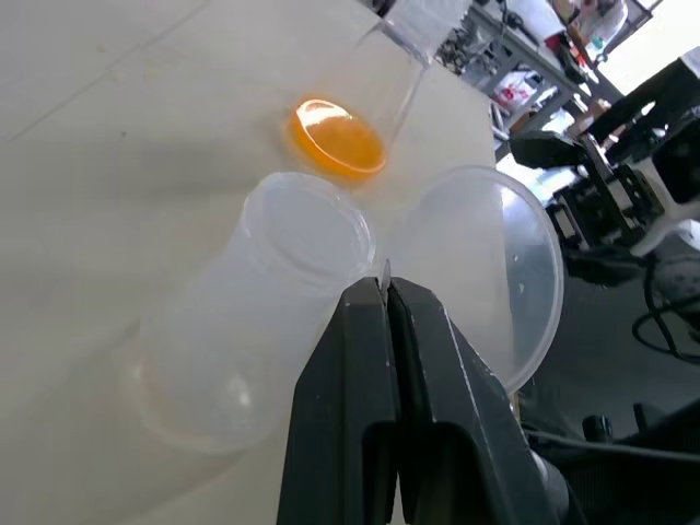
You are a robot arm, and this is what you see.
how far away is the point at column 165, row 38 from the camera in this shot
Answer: 344 millimetres.
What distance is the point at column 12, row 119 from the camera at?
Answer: 234 millimetres.
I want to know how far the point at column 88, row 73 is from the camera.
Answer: 280 millimetres.
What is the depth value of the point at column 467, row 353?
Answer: 68 millimetres.
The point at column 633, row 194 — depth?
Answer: 265 millimetres.
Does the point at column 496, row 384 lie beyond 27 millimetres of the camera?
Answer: Yes.
